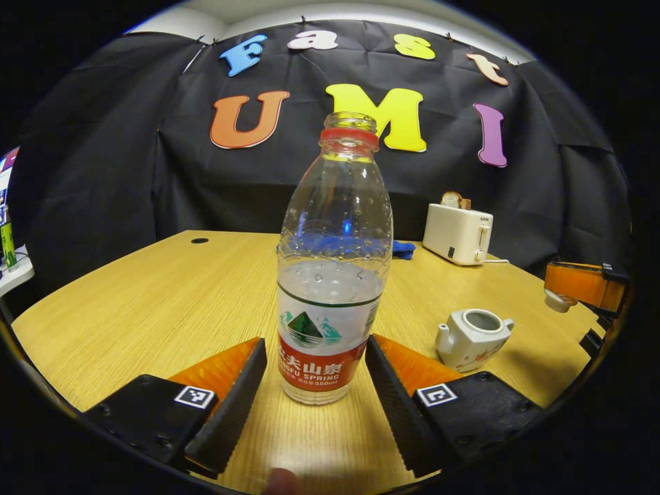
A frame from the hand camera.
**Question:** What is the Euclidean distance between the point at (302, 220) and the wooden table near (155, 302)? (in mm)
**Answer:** about 278 mm

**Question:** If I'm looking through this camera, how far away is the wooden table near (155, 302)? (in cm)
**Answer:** about 22.4 cm

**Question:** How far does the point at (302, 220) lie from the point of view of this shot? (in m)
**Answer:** about 0.098 m

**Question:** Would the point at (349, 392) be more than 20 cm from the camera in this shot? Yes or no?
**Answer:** no

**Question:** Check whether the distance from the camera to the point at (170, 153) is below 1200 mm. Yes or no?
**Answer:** yes

